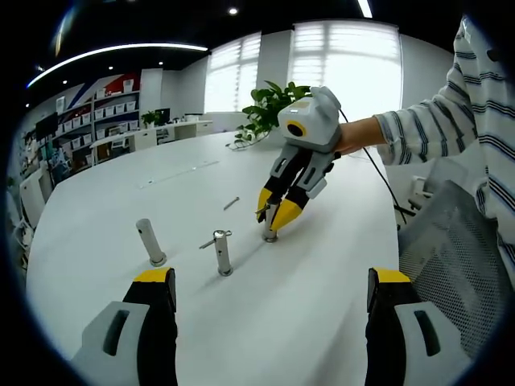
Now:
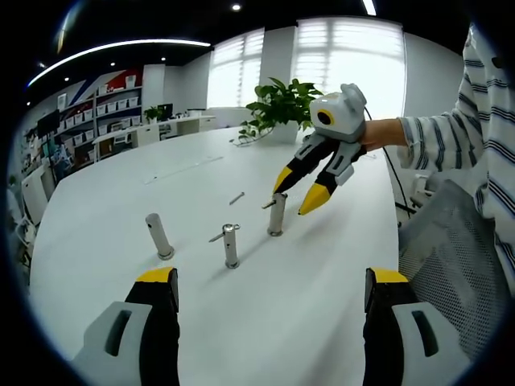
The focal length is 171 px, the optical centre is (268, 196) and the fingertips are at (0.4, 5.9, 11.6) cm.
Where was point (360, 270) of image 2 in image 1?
[359, 275]
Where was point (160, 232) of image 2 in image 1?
[151, 237]
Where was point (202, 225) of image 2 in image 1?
[196, 229]
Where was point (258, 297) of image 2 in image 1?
[253, 305]
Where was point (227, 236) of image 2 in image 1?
[218, 242]
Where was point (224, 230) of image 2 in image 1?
[215, 236]
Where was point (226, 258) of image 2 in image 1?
[218, 265]
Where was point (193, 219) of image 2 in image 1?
[186, 224]
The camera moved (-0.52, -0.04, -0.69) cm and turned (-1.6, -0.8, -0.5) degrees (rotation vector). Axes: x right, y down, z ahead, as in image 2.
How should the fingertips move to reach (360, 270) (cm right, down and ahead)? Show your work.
Same point in image 1: (359, 275)
Lens distortion: too large to triangulate
Depth: about 20.2 cm
Right of the camera: about 13.2 cm
Down from the camera: about 10.6 cm
Offset = (right, down, depth) - fingertips = (13.2, 10.6, 20.2) - (0.4, 5.9, 11.6) = (12.8, 4.7, 8.6) cm
Between the fingers? no
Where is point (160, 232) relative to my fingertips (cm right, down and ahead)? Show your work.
Same point in image 1: (151, 237)
Lens distortion: too large to triangulate
Depth: about 17.8 cm
Right of the camera: about -13.5 cm
Down from the camera: about 4.4 cm
Offset = (right, down, depth) - fingertips = (-13.5, 4.4, 17.8) - (0.4, 5.9, 11.6) = (-13.9, -1.5, 6.2) cm
Between the fingers? no
